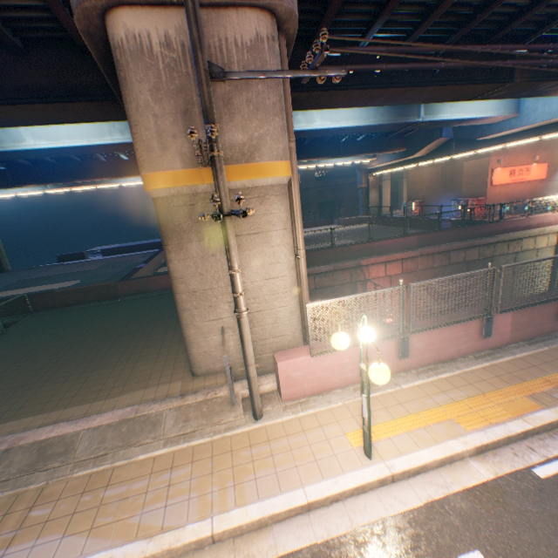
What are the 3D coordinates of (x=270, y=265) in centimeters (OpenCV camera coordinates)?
(-20, -33, 685)

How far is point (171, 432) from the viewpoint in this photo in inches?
219

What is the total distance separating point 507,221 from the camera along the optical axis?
19531 millimetres

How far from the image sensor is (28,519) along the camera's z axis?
4.29 metres

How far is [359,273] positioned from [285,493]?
14.8m

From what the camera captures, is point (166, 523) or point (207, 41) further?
point (207, 41)

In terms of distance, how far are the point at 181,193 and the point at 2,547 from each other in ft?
20.6

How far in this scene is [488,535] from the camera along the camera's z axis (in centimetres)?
361

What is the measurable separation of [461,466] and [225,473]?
3.84 meters

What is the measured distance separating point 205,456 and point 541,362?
7.63m

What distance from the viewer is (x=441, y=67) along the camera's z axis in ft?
34.2

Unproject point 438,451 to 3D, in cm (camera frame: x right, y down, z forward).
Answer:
(262, 284, 460)

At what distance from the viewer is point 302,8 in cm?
803

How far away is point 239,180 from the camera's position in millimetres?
6176

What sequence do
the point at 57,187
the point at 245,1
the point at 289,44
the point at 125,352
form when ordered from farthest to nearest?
1. the point at 57,187
2. the point at 125,352
3. the point at 289,44
4. the point at 245,1

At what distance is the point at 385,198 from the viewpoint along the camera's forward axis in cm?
5216

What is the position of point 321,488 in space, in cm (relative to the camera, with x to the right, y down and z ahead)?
(64, 317, 422)

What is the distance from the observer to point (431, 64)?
10.3m

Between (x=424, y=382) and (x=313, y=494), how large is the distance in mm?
3551

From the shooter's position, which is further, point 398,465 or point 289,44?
point 289,44

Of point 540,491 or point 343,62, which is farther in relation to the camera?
point 343,62

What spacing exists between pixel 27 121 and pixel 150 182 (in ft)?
25.4

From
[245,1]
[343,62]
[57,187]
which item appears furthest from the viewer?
[57,187]
